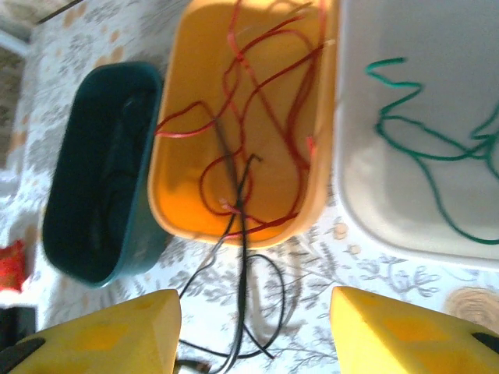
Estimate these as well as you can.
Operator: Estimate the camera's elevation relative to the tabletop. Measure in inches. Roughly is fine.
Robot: It's 10 inches up.
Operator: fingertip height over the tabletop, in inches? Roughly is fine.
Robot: I'd estimate 7 inches.
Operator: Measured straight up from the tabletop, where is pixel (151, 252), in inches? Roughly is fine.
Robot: Its height is 1 inch.
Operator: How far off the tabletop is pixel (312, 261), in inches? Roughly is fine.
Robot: Its height is 0 inches.
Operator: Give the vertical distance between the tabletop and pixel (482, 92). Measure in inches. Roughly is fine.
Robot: Its height is 0 inches.
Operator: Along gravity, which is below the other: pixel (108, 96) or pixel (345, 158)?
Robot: Pixel (108, 96) is lower.
